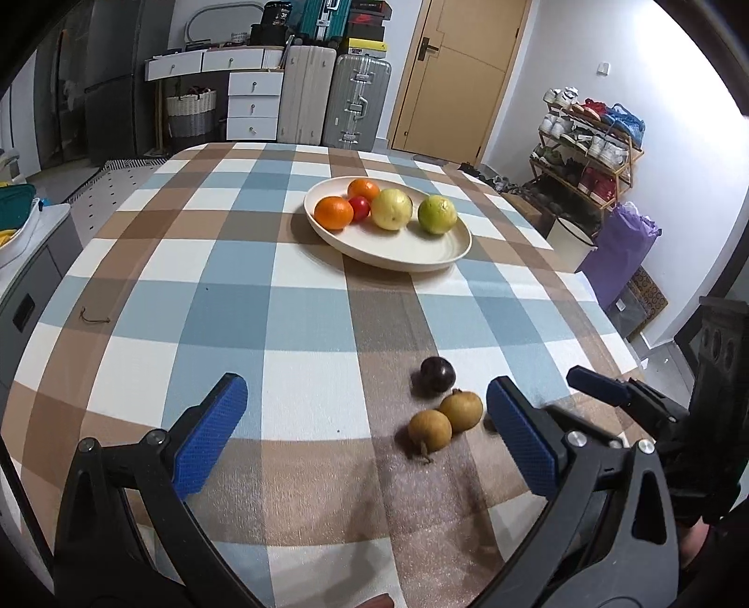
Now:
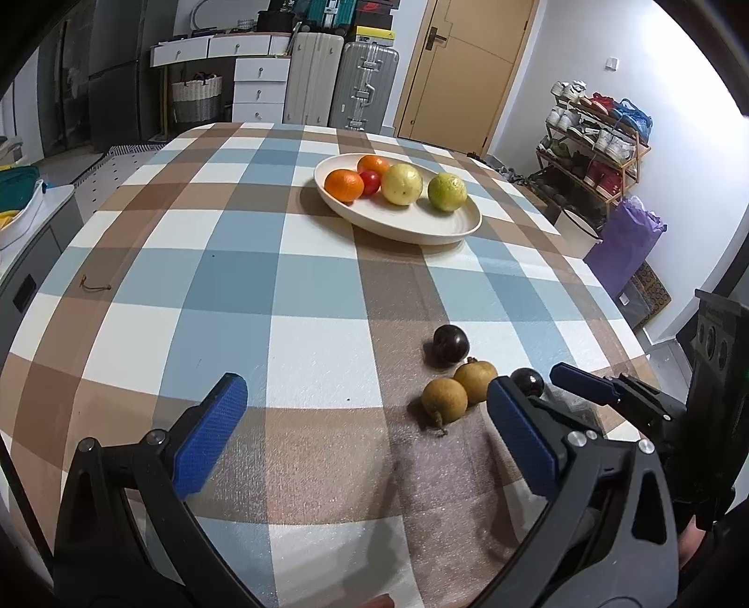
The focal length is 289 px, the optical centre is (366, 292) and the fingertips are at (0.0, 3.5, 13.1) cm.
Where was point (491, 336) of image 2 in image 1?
[479, 363]
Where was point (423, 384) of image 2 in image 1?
[409, 414]
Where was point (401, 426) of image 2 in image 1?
[388, 455]
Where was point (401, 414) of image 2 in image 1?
[389, 444]
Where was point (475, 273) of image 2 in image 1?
[464, 298]
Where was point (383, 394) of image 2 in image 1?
[371, 426]
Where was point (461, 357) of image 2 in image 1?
[447, 387]
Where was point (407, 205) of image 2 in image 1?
[397, 229]
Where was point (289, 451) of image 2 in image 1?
[284, 480]
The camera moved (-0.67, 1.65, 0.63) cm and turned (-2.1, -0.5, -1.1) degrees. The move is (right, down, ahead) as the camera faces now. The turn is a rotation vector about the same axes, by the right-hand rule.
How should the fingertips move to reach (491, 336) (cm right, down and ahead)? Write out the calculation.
In image 1: (479, 363)
Lens distortion: too large to triangulate
Depth by eye: about 21.6 cm
Right of the camera: about 10.0 cm
Down from the camera: about 3.6 cm
Offset = (right, down, depth) - fingertips = (10.0, 3.6, 21.6) - (0.0, 3.5, 13.1) = (10.0, 0.1, 8.5) cm
Between the fingers? no
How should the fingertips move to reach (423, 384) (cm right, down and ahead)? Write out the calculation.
In image 1: (409, 414)
Lens distortion: too large to triangulate
Depth by eye: about 17.3 cm
Right of the camera: about 3.5 cm
Down from the camera: about 5.8 cm
Offset = (right, down, depth) - fingertips = (3.5, 5.8, 17.3) - (0.0, 3.5, 13.1) = (3.5, 2.3, 4.2) cm
Between the fingers? no
